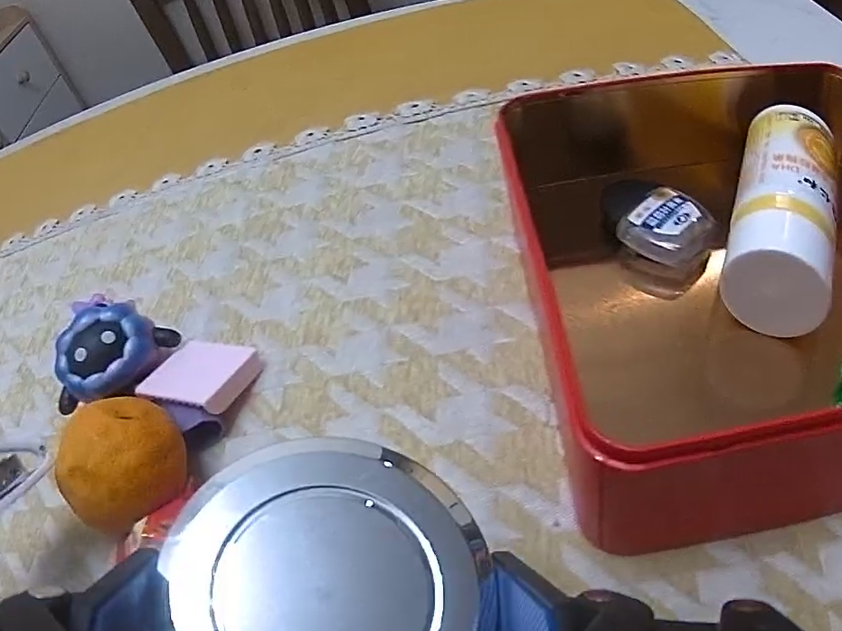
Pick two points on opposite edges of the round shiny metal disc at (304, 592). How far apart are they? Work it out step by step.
Physical size: about 5.8 cm
Edges: (164, 590), (479, 596)
Size in pixels = sqrt((479 - 164)^2 + (596 - 590)^2) = 315 px
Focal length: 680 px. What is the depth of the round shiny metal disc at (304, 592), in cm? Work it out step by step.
Depth = focal length * physical size / size in pixels = 680 * 5.8 / 315 = 12.5 cm
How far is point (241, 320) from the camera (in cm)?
32.3
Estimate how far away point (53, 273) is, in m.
0.413
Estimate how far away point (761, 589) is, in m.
0.175
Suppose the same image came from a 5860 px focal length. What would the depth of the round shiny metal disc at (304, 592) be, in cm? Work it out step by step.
Depth = focal length * physical size / size in pixels = 5860 * 5.8 / 315 = 107.9 cm
